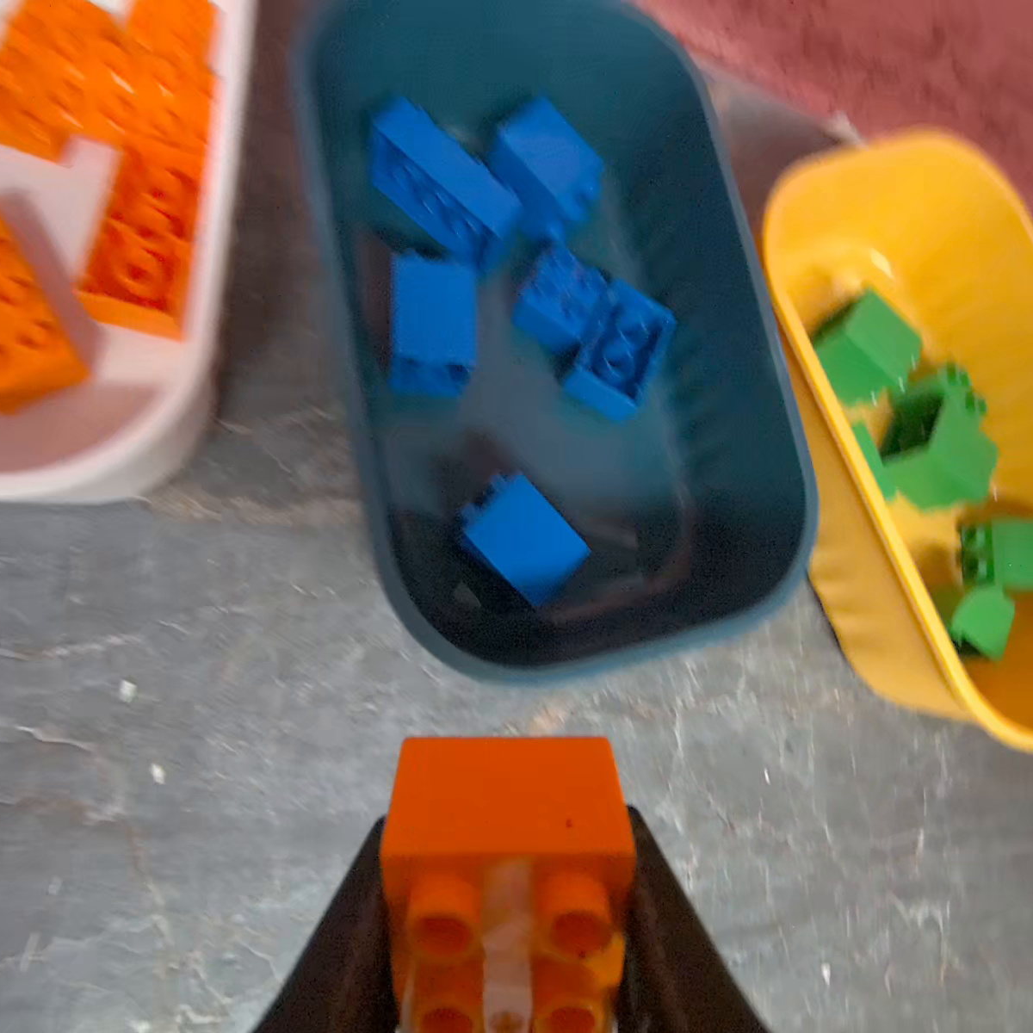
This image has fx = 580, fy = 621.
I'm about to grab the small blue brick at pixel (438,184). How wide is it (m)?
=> 0.036 metres
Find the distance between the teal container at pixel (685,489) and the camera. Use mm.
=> 271 millimetres
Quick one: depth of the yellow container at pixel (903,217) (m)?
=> 0.306 metres
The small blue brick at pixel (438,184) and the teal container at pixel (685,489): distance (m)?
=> 0.164 metres
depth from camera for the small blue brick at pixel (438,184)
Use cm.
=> 24.1 centimetres
